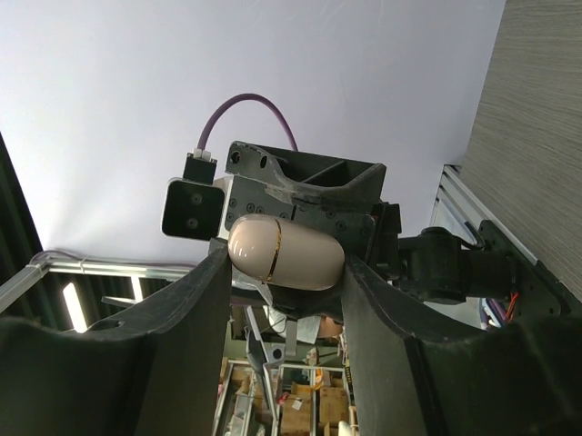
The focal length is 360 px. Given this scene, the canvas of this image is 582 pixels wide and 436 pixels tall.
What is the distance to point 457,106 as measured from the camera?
658 millimetres

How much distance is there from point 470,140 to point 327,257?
581 mm

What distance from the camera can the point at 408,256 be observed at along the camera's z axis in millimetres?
440

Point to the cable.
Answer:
(247, 96)

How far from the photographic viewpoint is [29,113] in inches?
27.21

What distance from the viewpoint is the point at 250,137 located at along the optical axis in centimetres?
70.4

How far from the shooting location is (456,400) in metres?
0.050

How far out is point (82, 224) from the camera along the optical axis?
0.812 m

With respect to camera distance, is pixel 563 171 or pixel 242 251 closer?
pixel 242 251

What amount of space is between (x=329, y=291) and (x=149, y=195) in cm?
70.7

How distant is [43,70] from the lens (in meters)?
0.651

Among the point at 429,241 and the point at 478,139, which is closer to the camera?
the point at 429,241

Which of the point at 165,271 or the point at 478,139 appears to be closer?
the point at 478,139

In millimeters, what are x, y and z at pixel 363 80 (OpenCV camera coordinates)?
(129, -250, 646)

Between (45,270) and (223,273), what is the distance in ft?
3.026

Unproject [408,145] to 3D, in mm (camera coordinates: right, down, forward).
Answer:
(229, -142, 699)

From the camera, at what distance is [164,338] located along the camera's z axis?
6.6 centimetres

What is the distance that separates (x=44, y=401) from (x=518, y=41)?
2.012ft
